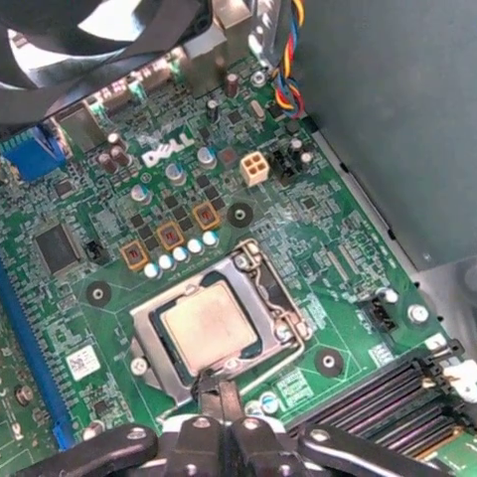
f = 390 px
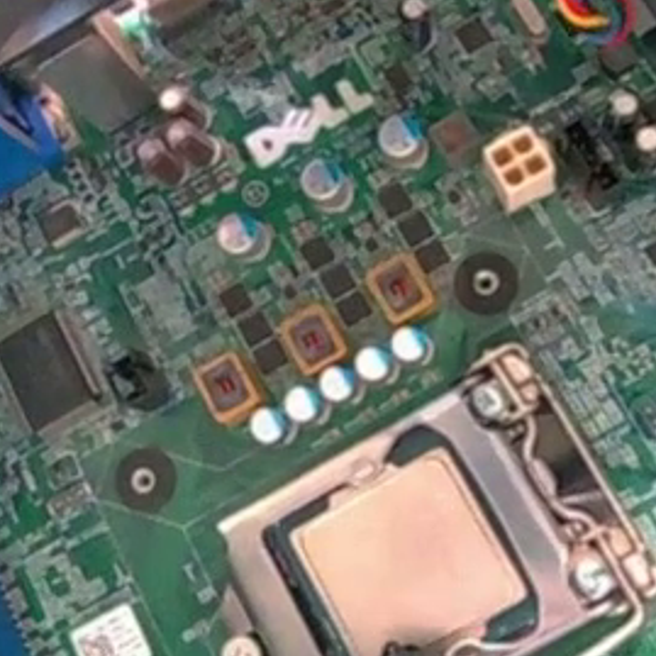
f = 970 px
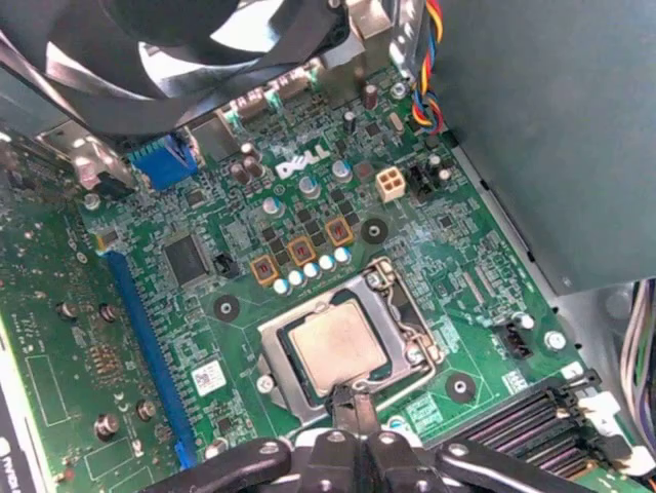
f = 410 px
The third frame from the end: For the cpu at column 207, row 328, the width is 0.033 meters.
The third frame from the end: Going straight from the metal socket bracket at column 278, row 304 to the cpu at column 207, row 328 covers 0.034 meters.
